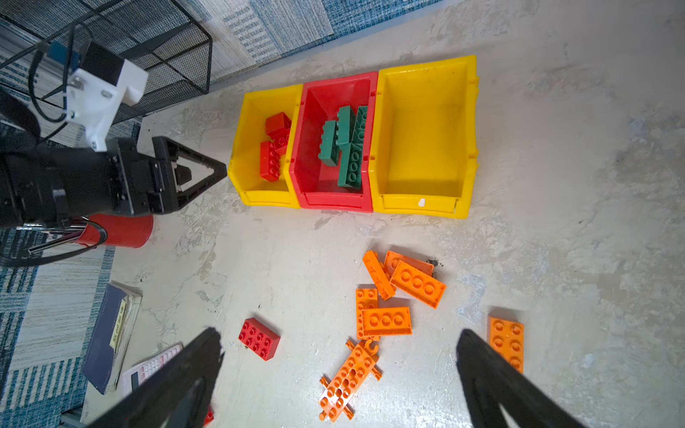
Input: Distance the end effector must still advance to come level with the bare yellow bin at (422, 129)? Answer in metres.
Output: 0.322
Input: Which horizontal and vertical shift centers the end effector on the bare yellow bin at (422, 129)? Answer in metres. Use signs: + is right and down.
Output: (+0.134, -0.025)
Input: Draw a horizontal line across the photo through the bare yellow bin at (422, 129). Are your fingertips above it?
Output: no
